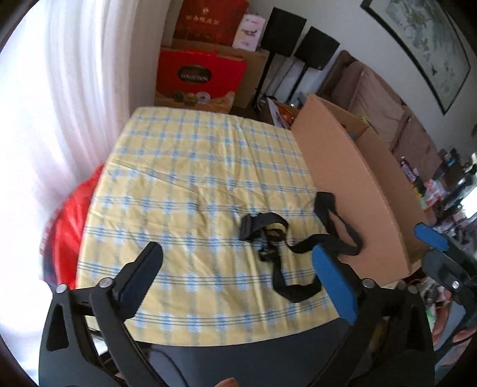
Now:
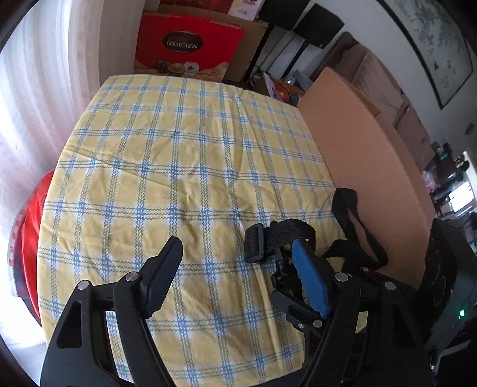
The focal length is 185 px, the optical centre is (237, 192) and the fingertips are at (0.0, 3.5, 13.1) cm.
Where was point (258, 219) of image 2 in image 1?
[249, 212]
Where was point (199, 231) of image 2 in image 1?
[207, 218]
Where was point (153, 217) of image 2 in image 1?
[177, 208]
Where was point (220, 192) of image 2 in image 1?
[223, 194]
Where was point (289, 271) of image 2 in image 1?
[271, 248]
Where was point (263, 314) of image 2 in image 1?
[250, 279]
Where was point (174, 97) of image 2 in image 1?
[190, 127]
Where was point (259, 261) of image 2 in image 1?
[248, 239]
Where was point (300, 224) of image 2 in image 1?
[276, 216]
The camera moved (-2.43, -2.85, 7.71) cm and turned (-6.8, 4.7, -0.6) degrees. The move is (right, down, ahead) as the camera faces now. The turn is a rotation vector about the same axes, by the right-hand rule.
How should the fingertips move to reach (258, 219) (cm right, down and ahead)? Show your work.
In image 1: (249, 212)
Lens distortion: small
Without the rotation = (249, 212) rotated by (6.8, -4.7, 0.6) degrees = (234, 190)
Parallax in y = 190 − 219 = -29 px
Pixels from centre = 190 − 192 = -2 px
Depth = (focal length × move down − pixels from centre × move ahead) / parallax = (185 × (-2.85) − (-2) × 7.71) / (-29) = (-527.25 − (-15.42)) / (-29) = -511.83 / (-29) = 17.6 cm
Right of the camera = (x − centre x) × depth / focal length = (258 − 237) × 17.6 / 185 = 2.0 cm
Down from the camera = (y − centre y) × depth / focal length = (219 − 192) × 17.6 / 185 = 2.6 cm
Offset = (right, down, depth) − fingertips = (2.0, 2.6, 17.6) − (0.0, 3.5, 13.1) = (2.0, -0.9, 4.5) cm
Between the fingers? no
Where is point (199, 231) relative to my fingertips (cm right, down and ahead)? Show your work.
In image 1: (207, 218)
Lens distortion: small
Without the rotation = (207, 218) rotated by (6.8, -4.7, 0.6) degrees = (191, 196)
Parallax in y = 196 − 231 = -35 px
Pixels from centre = 196 − 192 = 4 px
Depth = (focal length × move down − pixels from centre × move ahead) / parallax = (185 × (-2.85) − 4 × 7.71) / (-35) = (-527.25 − 30.84) / (-35) = -558.09 / (-35) = 15.9 cm
Right of the camera = (x − centre x) × depth / focal length = (199 − 237) × 15.9 / 185 = -3.3 cm
Down from the camera = (y − centre y) × depth / focal length = (231 − 192) × 15.9 / 185 = 3.4 cm
Offset = (right, down, depth) − fingertips = (-3.3, 3.4, 15.9) − (0.0, 3.5, 13.1) = (-3.3, -0.1, 2.8) cm
Between the fingers? no
